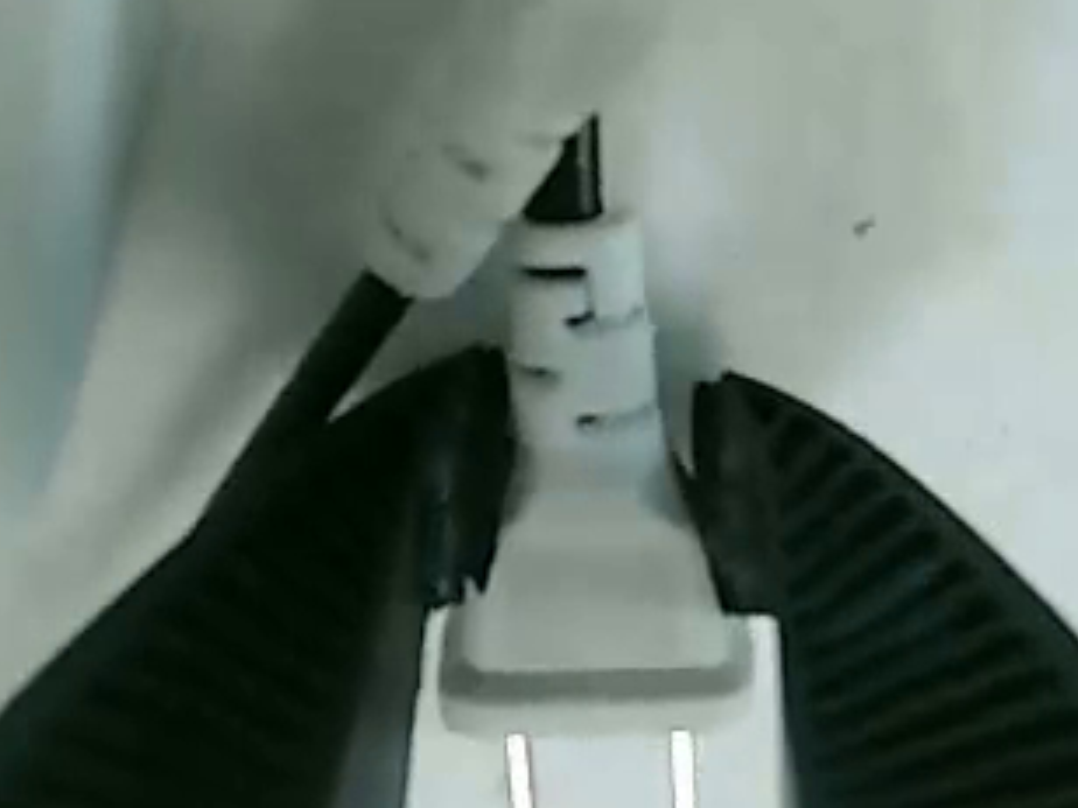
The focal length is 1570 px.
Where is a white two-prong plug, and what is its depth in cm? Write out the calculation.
Position in the image: (600, 634)
Endpoints: (596, 222), (596, 732)
Apparent size = 732 − 222 = 510 px
Physical size ≈ 3.8 cm
Depth = focal length × physical size ÷ apparent size = 1570 × 3.8 ÷ 510 = 11.7 cm
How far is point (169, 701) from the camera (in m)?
0.091
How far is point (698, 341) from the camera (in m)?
0.124
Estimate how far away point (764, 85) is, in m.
0.115
